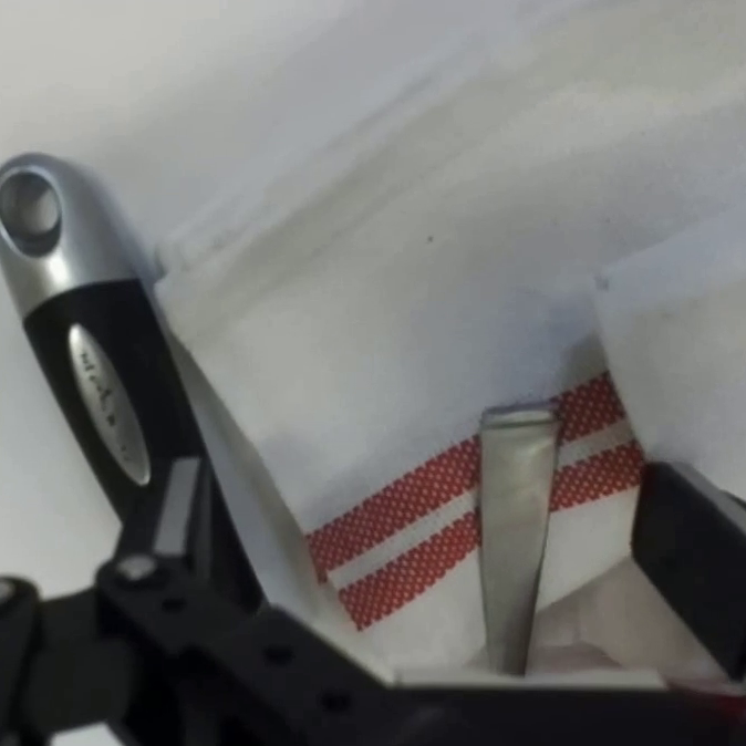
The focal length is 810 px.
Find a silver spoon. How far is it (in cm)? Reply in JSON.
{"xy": [515, 531], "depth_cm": 16.9}
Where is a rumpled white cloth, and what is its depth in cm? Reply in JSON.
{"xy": [379, 354], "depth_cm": 17.1}
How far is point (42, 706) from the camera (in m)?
0.11
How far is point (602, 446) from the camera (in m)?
0.16
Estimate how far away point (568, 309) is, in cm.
16.2
